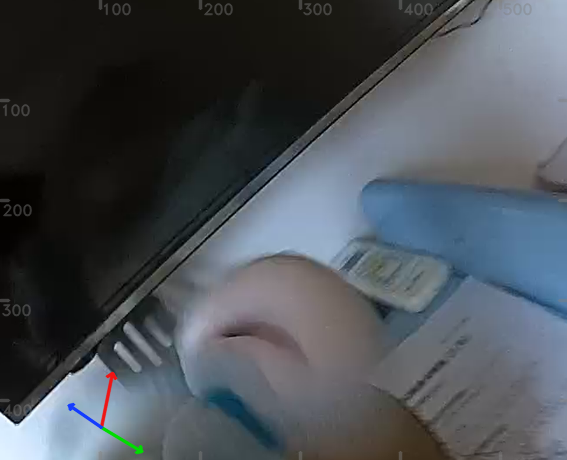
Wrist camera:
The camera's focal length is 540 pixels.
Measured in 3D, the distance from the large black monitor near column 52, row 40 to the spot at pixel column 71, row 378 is 28.3 cm.
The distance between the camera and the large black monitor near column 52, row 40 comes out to 31.1 cm.
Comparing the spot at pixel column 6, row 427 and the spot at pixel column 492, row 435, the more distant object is the spot at pixel column 6, row 427.
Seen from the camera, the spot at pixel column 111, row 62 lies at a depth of 33.0 cm.
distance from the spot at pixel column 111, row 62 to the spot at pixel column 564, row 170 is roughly 56.2 cm
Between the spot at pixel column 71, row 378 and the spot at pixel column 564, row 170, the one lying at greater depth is the spot at pixel column 564, row 170.
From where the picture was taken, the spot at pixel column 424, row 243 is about 46.0 cm away.
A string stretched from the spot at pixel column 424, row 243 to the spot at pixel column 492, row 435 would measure 19.1 cm.
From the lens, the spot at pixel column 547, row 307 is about 36.4 cm away.
